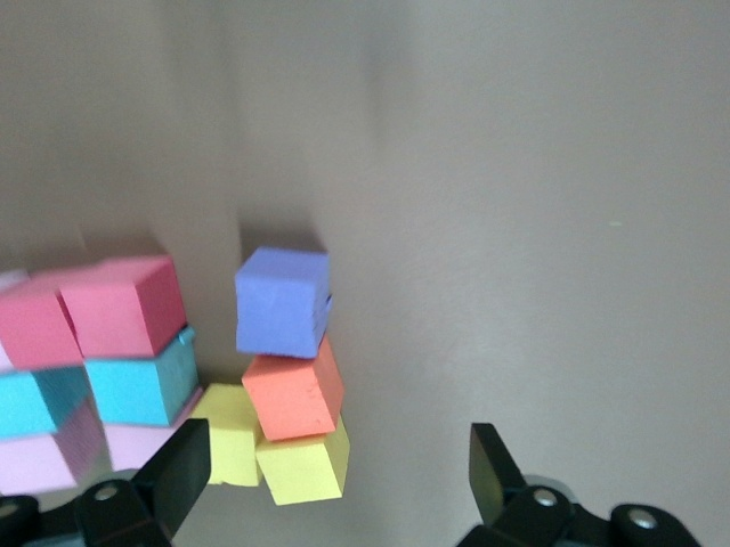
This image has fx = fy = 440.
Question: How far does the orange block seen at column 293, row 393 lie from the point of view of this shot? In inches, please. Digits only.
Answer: 13.1

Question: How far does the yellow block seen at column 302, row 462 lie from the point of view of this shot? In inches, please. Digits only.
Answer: 13.7

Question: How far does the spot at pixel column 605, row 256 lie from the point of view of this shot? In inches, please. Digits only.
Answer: 13.6

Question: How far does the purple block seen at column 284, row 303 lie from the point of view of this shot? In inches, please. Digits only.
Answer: 12.2

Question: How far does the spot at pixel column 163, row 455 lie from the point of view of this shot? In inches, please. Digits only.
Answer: 4.9

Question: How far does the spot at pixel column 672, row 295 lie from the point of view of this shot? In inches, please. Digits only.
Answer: 13.9

